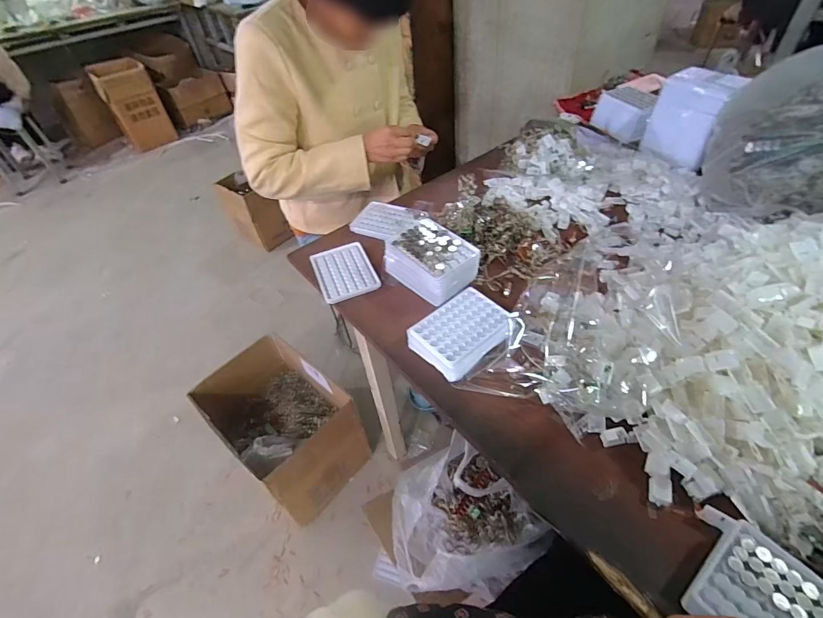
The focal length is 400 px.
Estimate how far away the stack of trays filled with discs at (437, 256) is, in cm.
65.1
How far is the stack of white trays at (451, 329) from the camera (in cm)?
56.5
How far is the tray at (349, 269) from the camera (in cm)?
70.0
